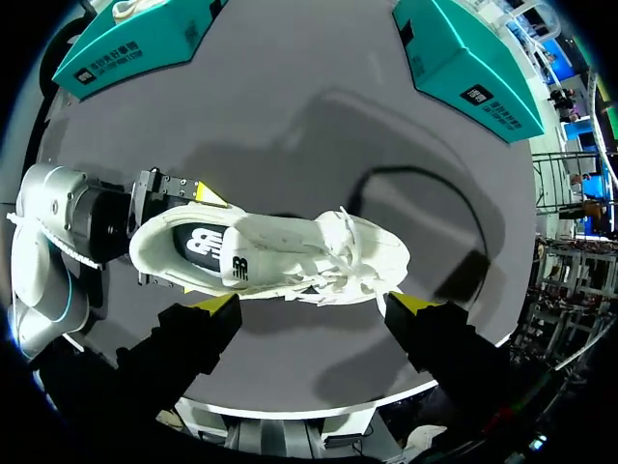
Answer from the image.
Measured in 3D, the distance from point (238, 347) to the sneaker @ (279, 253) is 7.5in.
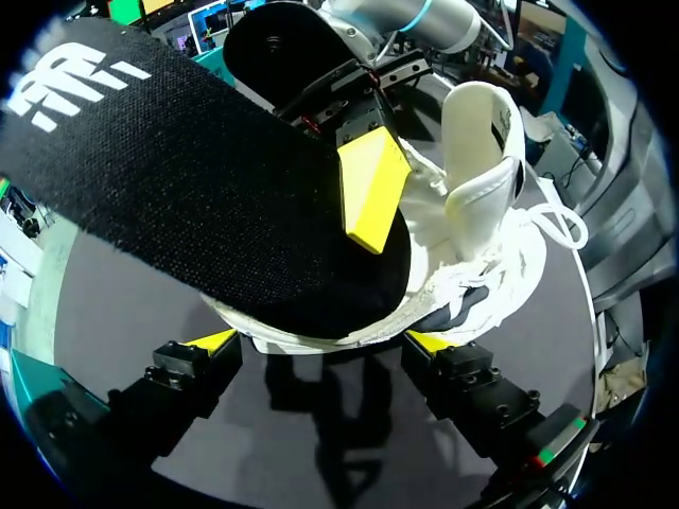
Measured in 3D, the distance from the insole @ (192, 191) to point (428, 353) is 3.8in.
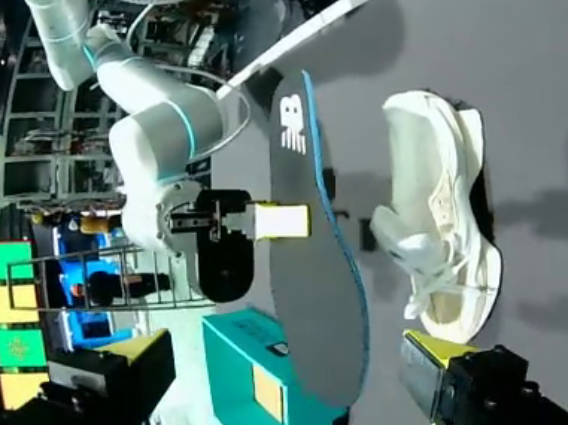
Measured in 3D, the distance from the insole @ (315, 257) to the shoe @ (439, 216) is 5.0in.
